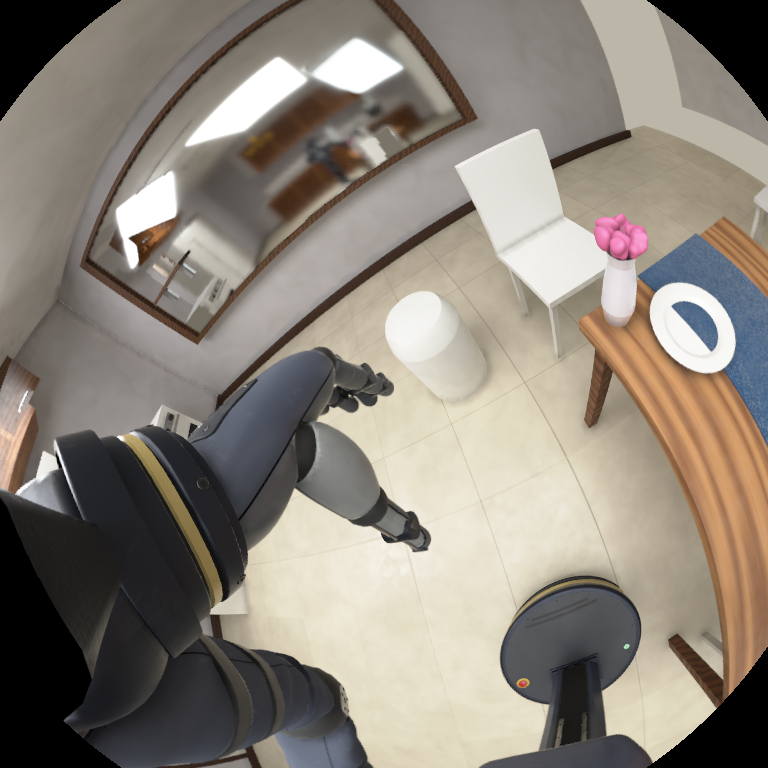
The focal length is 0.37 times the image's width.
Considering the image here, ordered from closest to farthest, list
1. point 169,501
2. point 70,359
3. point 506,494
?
point 169,501, point 506,494, point 70,359

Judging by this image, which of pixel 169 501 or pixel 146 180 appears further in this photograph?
pixel 146 180

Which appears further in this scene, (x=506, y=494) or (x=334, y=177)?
(x=334, y=177)

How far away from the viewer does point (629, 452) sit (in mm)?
870

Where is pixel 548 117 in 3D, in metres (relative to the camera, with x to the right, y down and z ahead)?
(1.587, -2.572, 1.474)

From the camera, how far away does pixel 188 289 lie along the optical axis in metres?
2.13

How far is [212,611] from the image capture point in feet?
4.50

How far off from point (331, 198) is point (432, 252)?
3.213ft

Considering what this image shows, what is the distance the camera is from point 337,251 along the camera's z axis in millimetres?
2404

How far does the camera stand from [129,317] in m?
2.17

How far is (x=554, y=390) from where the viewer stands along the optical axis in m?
1.21

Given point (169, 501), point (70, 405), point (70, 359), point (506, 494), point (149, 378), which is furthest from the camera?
point (149, 378)

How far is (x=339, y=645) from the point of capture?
1148mm

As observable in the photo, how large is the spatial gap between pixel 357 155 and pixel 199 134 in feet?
4.17

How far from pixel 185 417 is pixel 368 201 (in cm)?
259.2

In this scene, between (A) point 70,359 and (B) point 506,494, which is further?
(A) point 70,359

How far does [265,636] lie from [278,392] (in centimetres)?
253.0

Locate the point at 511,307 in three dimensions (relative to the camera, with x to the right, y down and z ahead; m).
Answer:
(0.782, -0.469, 1.555)

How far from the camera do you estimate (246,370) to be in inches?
123.86

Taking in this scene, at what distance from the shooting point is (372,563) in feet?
4.38

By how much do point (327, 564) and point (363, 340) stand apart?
65.23 inches

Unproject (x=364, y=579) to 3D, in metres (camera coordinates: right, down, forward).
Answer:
(-0.109, 1.098, 1.308)

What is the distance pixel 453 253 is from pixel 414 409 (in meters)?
1.35
